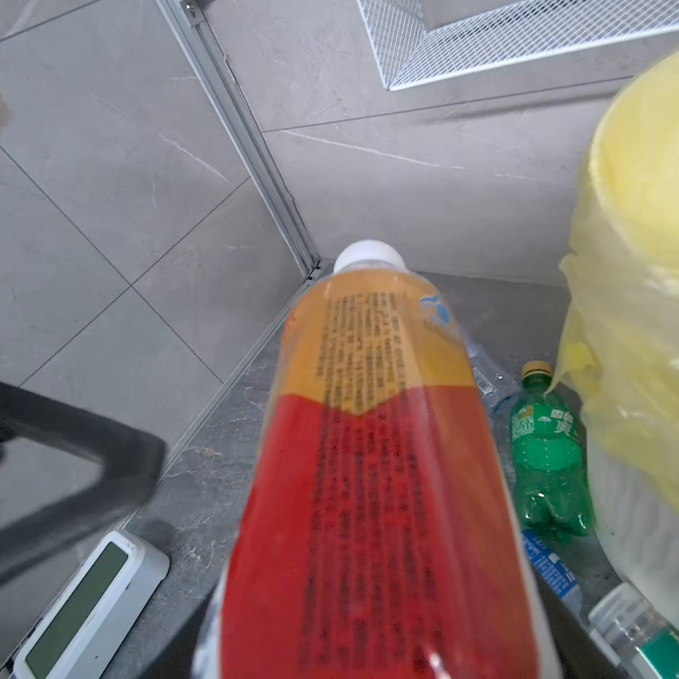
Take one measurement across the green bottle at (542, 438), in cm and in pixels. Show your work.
Physical span ~ 15.7 cm
Edges: (530, 362), (556, 527)
Span in the image = sqrt((556 - 530)**2 + (527 - 362)**2) = 167 px
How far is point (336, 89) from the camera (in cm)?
51.0
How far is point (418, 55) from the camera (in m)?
0.366
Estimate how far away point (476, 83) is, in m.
0.420
